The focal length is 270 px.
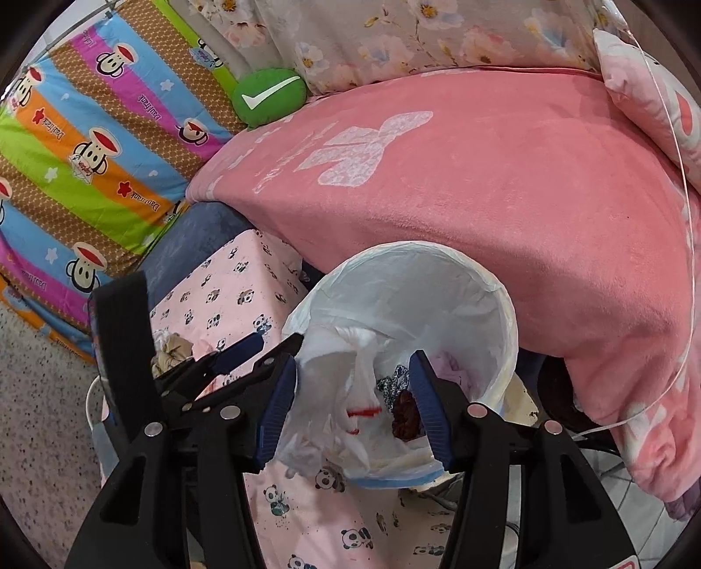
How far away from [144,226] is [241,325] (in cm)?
91.0

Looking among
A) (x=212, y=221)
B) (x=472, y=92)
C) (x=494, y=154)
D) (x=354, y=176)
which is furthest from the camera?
(x=212, y=221)

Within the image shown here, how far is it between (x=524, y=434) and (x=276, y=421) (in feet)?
0.286

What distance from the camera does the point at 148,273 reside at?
2.574ft

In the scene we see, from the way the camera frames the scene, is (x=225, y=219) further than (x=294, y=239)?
Yes

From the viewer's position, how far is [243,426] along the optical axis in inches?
2.89

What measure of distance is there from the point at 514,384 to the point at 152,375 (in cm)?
47.3

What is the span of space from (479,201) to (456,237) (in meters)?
0.052

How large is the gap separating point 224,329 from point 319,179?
0.290 meters

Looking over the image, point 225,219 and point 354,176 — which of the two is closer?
point 354,176

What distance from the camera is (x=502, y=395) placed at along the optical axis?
17.9 cm

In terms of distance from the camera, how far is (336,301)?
0.344 m

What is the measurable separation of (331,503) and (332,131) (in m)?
0.696

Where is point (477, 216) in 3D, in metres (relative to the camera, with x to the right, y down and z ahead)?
(0.134, -0.085, 0.261)

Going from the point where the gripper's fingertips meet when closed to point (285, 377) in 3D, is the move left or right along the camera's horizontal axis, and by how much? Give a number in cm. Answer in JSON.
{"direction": "left", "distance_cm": 2.8}

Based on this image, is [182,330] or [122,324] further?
[182,330]

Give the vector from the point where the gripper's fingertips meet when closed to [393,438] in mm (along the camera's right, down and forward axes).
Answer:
(60, 176, 231)

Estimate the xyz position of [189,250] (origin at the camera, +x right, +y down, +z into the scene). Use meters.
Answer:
(-0.513, -0.141, 0.742)

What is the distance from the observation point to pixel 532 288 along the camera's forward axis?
0.243 m

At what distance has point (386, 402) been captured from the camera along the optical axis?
1.450 feet

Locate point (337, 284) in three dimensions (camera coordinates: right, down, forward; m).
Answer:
(-0.018, -0.013, 0.334)

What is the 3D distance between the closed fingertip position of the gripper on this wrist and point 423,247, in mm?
206

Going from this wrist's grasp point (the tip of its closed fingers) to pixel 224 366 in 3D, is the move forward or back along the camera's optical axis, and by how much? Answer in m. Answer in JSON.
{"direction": "forward", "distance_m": 0.067}

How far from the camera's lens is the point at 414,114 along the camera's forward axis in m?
0.458

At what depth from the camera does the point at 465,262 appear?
261mm

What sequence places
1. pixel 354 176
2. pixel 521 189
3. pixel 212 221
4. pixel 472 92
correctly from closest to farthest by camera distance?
1. pixel 521 189
2. pixel 354 176
3. pixel 472 92
4. pixel 212 221

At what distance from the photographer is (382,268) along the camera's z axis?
1.113ft
